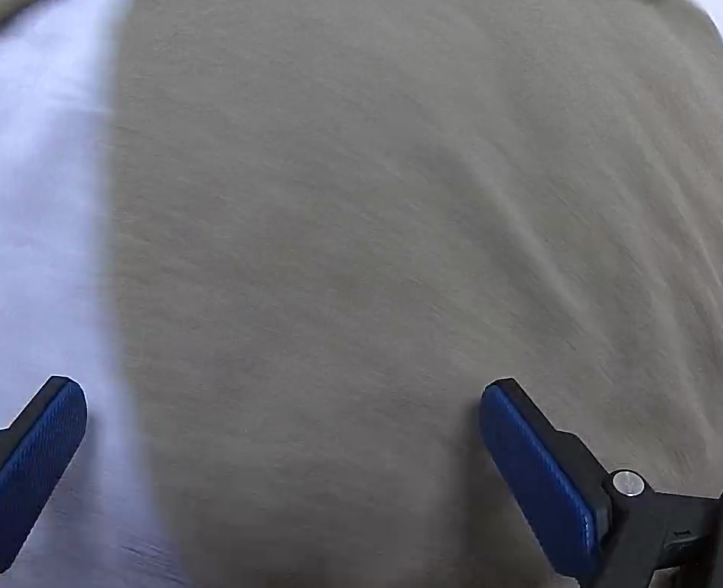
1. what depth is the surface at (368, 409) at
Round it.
5 in
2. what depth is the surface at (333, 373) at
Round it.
5 in
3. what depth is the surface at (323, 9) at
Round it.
8 in
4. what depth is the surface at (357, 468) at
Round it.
5 in
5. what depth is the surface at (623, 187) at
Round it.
7 in
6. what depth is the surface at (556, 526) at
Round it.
3 in
